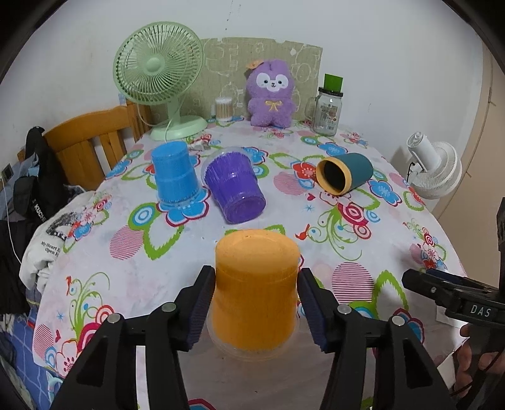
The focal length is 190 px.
Distance between the ribbed purple cup near (228,175) and the green desk fan near (160,70) please
Use inches. A rough figure will do. Number only. 13
So how long's the ribbed purple cup? Use inches. A rough figure will do. Number only. 4
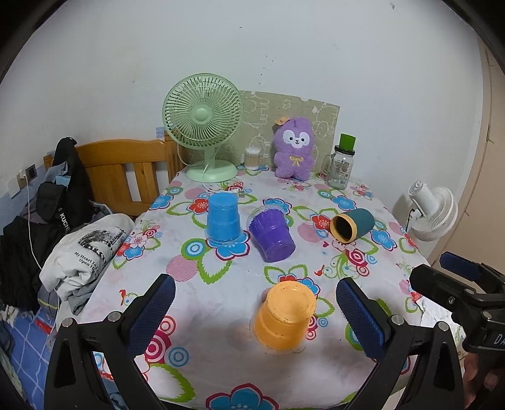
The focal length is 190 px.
Distance between the blue cup near (223,218) and the orange cup near (281,320) please
Use inches. A rough figure will do. Number only. 8
So how long's the purple cup near (267,225)? Use inches. A rough figure will do. Number only. 4
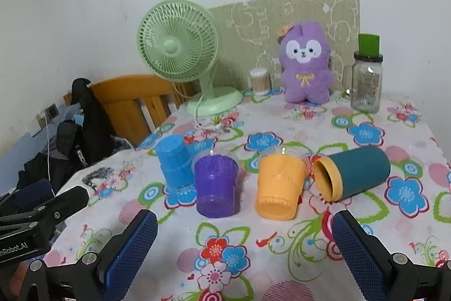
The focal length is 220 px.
Distance between the green fan near (178,33) and the teal cylindrical cup near (345,174) please
Use inches. A rough figure will do. Number only. 17
So how long's the orange cup near (282,176)? Use inches. A rough figure will do. Number only. 4
